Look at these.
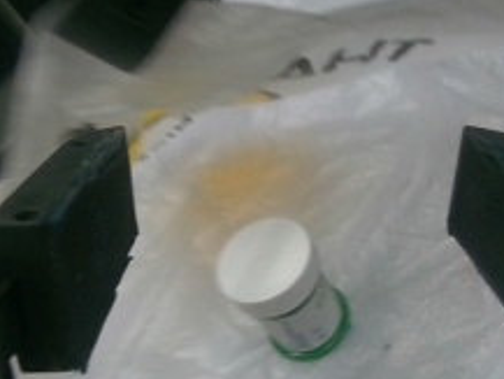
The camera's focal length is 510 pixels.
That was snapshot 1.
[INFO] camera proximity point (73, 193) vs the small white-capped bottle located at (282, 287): point (73, 193)
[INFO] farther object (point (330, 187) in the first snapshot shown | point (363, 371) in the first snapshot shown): point (330, 187) in the first snapshot shown
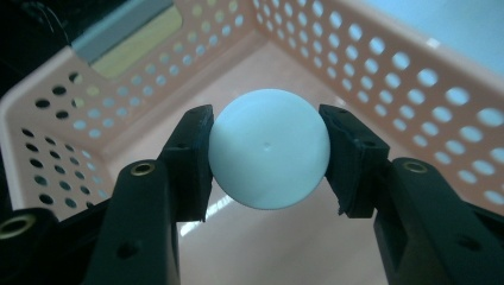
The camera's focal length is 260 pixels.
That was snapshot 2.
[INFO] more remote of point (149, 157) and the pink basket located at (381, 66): point (149, 157)
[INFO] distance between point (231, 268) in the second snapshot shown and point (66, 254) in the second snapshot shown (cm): 12.7
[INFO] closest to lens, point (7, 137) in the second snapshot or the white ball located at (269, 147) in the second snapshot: white ball located at (269, 147) in the second snapshot
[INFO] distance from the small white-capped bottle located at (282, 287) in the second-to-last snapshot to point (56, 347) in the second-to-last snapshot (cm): 11.6
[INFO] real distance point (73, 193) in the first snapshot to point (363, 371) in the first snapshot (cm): 16.5
